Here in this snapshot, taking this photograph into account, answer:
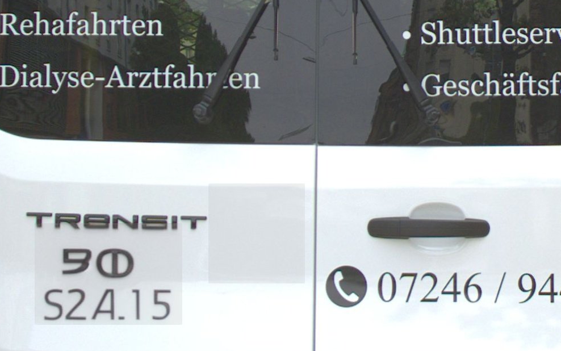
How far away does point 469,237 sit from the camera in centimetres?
375

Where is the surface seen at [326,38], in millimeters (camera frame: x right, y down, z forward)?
(89, -262, 3758)

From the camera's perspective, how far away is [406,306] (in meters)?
3.77

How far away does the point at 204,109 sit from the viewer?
12.3 ft

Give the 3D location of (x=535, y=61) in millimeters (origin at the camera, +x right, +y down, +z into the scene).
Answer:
(495, -220, 3748)

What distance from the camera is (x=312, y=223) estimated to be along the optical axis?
12.4 feet

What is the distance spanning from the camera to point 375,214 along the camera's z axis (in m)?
3.76

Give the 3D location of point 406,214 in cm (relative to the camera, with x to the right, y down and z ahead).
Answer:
(24, 7, 376)

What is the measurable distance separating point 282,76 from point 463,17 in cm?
38

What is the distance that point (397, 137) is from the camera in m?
3.79

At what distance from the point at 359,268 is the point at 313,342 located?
17cm

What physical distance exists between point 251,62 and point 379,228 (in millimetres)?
408

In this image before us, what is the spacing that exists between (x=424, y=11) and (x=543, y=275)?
0.57 m

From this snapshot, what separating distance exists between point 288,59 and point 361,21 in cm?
20

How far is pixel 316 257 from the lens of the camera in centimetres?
374

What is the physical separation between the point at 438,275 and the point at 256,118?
463 mm

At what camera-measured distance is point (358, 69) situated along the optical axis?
374 cm

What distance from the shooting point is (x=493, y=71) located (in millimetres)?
3827
